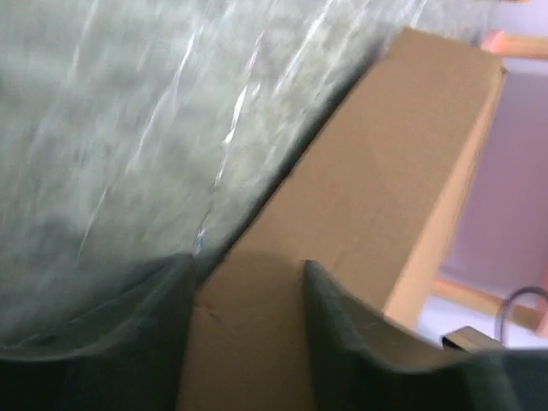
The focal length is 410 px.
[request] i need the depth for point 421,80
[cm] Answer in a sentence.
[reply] In this image, the depth of point 421,80 is roughly 22.4 centimetres.
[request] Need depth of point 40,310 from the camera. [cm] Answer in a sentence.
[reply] Measured from the camera, point 40,310 is 10.4 centimetres away.
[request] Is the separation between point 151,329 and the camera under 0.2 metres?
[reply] Yes
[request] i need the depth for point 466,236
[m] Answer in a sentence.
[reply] Looking through the camera, point 466,236 is about 0.698 metres away.
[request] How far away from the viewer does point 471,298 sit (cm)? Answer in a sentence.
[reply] Relative to the camera, point 471,298 sits at a depth of 61.2 centimetres.
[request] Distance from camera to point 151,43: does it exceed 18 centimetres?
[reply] No
